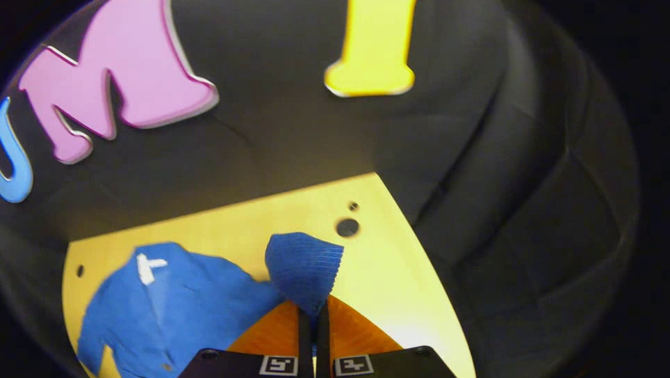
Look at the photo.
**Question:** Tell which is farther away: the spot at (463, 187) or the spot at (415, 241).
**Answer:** The spot at (463, 187).

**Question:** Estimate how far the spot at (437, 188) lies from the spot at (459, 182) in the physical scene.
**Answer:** 0.098m.

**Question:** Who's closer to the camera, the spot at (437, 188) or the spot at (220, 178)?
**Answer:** The spot at (220, 178).

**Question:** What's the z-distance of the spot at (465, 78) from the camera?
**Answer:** 0.353m.

